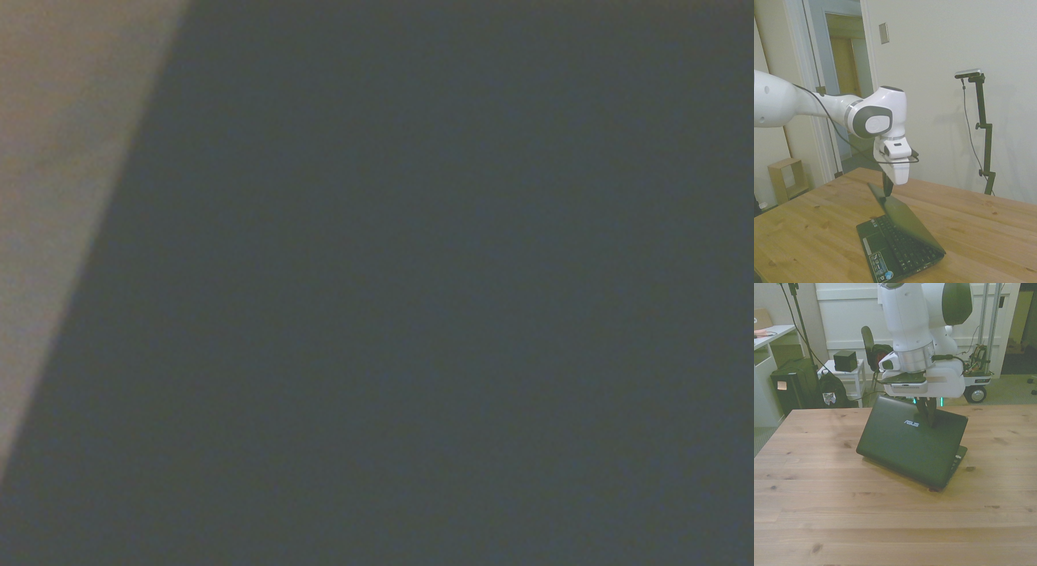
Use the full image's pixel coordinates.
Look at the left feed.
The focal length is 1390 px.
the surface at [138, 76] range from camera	0.281 meters
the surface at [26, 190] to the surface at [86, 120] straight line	0.020 meters
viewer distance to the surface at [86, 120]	0.284 meters
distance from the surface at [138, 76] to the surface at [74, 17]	0.018 meters
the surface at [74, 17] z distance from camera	0.281 meters
